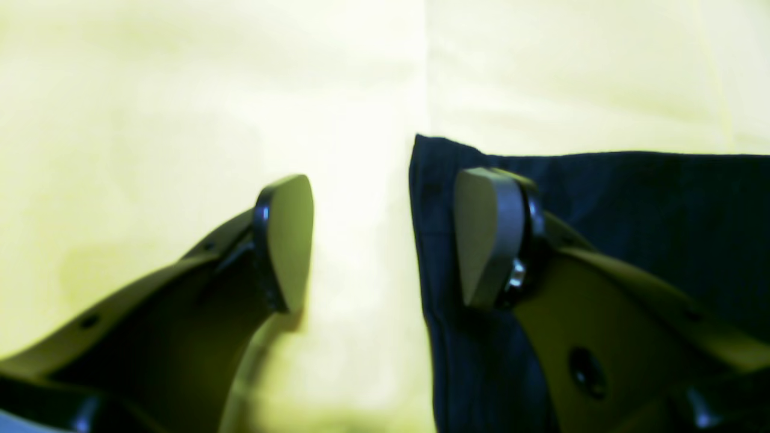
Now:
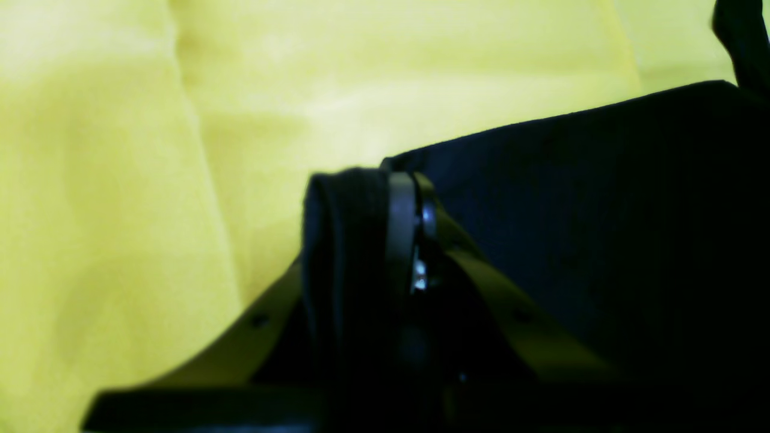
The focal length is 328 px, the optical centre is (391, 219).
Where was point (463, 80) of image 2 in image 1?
[585, 126]
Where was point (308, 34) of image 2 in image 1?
[482, 73]
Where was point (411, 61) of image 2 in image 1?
[549, 104]
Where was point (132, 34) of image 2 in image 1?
[375, 55]
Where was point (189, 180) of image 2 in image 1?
[397, 160]
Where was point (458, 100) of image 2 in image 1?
[580, 140]
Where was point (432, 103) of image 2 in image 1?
[561, 138]
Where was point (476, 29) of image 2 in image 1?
[599, 88]
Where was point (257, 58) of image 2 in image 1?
[447, 85]
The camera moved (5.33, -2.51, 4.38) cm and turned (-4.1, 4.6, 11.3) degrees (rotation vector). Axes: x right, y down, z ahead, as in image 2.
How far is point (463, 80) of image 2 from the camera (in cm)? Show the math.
Match in image 1: (585, 126)
Lens distortion: small
Corrected for the turn = (585, 126) rotated by (4.1, -4.6, -11.3) degrees = (532, 71)
Shift in x = 532 - 463 = 69 px
Pixels from centre = 532 - 391 = 141 px
Depth = (focal length × move right - pixels from centre × move ahead) / shift = (328 × 5.33 - 141 × 4.38) / 69 = (1748.24 - 617.58) / 69 = 1130.66 / 69 = 16.4 cm
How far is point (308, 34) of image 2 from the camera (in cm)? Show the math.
Match in image 1: (482, 73)
Lens distortion: small
Corrected for the turn = (482, 73) rotated by (4.1, -4.6, -11.3) degrees = (424, 34)
Shift in x = 424 - 308 = 116 px
Pixels from centre = 424 - 391 = 33 px
Depth = (focal length × move right - pixels from centre × move ahead) / shift = (328 × 5.33 - 33 × 4.38) / 116 = (1748.24 - 144.54) / 116 = 1603.7 / 116 = 13.8 cm
